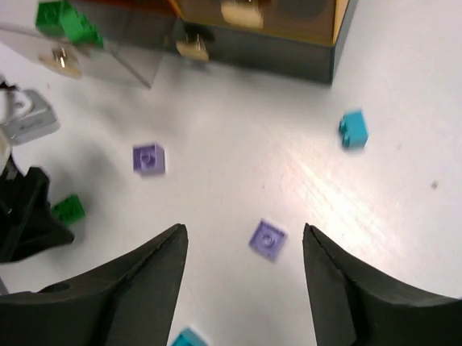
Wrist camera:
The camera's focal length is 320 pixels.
If the gripper swept sideways toward the cyan lego @ 189,345, which of its sides, right or left, would the gripper reach first, as seen from the camera?
=> Right
To move the view from the cyan lego @ 189,345 over to the purple lego @ 268,239, should the frame pan right or left?
=> Right
